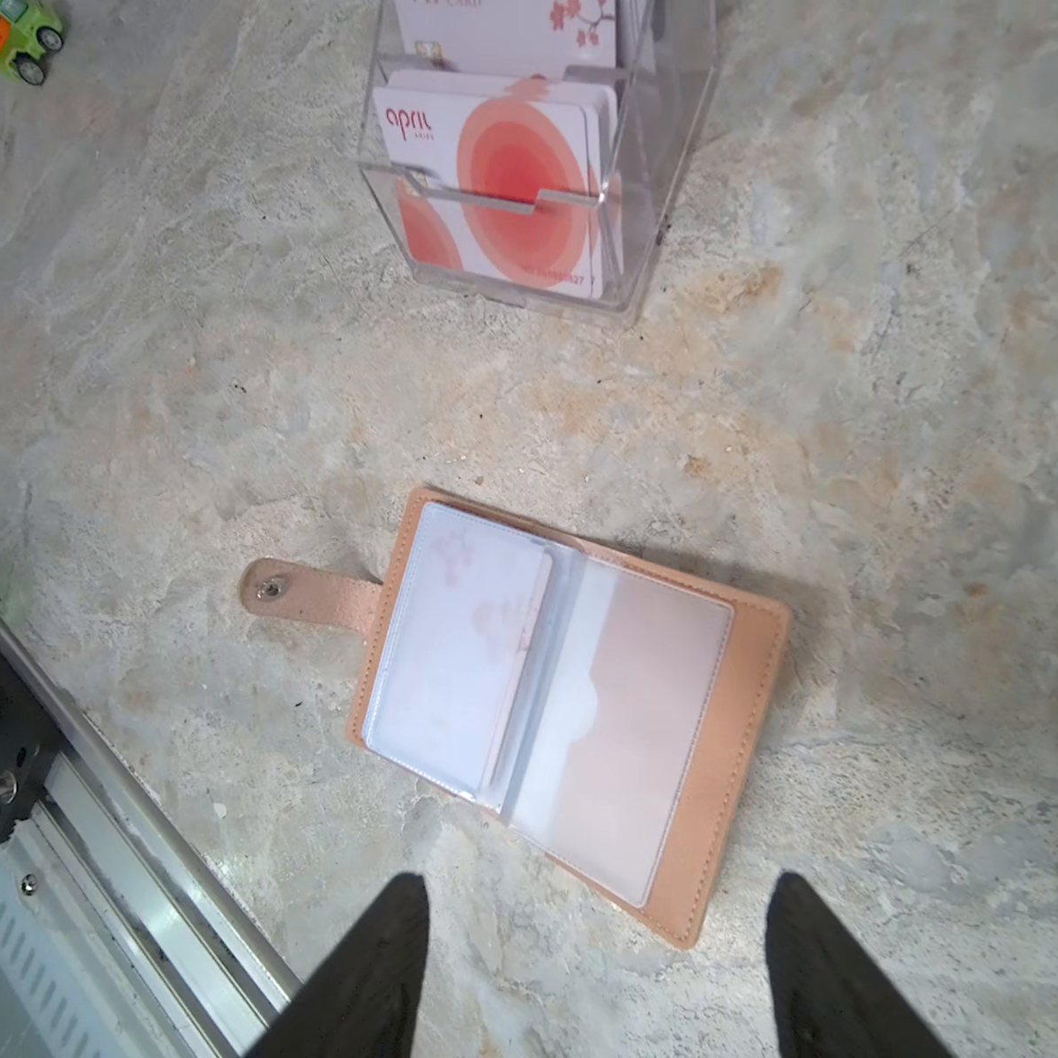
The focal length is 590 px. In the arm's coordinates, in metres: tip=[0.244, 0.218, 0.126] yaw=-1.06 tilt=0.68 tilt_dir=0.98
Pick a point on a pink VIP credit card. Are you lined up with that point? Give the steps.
Pink VIP credit card: pixel (518, 38)
Where the gripper would land if lowered vertically: (700, 779)
Error right in the picture ≈ -0.047 m
Error up in the picture ≈ 0.215 m
Picture right, in the arm's axes = (cos(yaw), sin(yaw)) = (cos(-1.06), sin(-1.06)) = (0.489, -0.872)
Picture up, in the arm's axes = (-sin(yaw), cos(yaw)) = (0.872, 0.489)
Move = error right × picture right + error up × picture up = -0.047 × (0.489, -0.872) + 0.215 × (0.872, 0.489) = (0.164, 0.146) m
Goal = tip + move = (0.244, 0.218) + (0.164, 0.146) = (0.408, 0.364) m
Length of the move = √(0.164² + 0.146²) = 0.220 m
Lined up (within 0.02 m)? 0.220 ≥ 0.02, so no
